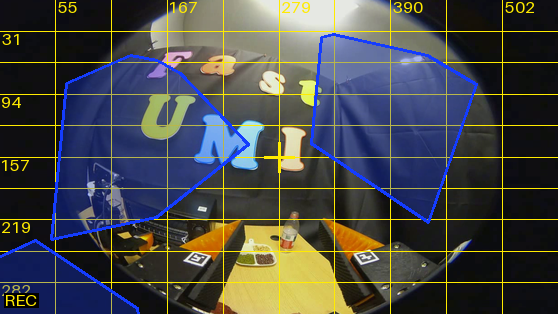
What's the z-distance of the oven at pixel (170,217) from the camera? ~29.2cm.
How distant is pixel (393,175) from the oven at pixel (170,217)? ~118.0cm.
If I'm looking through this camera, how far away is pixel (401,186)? ~69.0cm.
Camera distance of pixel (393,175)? ~74.9cm.
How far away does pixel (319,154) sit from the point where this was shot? ~103.0cm.
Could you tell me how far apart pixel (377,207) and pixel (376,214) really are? ~6.1cm.
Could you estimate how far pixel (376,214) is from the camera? ~78.0cm.
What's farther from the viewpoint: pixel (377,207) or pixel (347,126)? Pixel (347,126).
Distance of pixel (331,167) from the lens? ~103.9cm.
